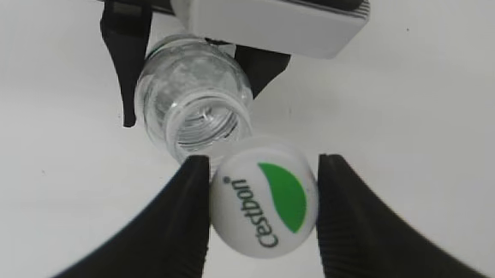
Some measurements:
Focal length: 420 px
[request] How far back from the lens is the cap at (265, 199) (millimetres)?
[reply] 104 millimetres.
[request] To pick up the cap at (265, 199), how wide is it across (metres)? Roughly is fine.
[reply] 0.03 metres.
